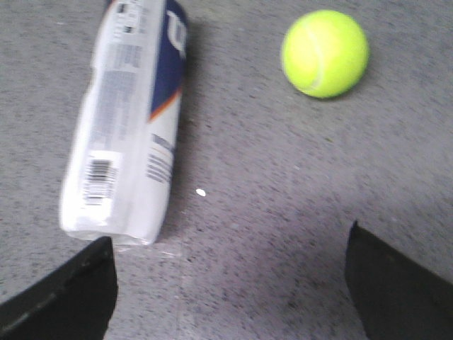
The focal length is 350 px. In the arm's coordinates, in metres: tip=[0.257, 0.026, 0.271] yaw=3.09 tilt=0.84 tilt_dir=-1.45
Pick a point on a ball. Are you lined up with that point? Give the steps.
Ball: at (324, 52)
Where the gripper would land, going straight down: (271, 298)
Offset right in the picture ~ 0.059 m
Offset up in the picture ~ 0.163 m
Picture right, in the arm's axes = (cos(yaw), sin(yaw)) = (cos(3.09), sin(3.09)) = (-0.999, 0.052)
Picture up, in the arm's axes = (-sin(yaw), cos(yaw)) = (-0.052, -0.999)
Move = offset right * picture right + offset up * picture up = 0.059 * (-0.999, 0.052) + 0.163 * (-0.052, -0.999) = (-0.067, -0.160) m
Target = tip + move = (0.257, 0.026) + (-0.067, -0.160) = (0.190, -0.134) m
Length of the move = sqrt((-0.067)**2 + (-0.160)**2) = 0.173 m
Lined up (within 0.02 m)? 0.173 >= 0.02, so no
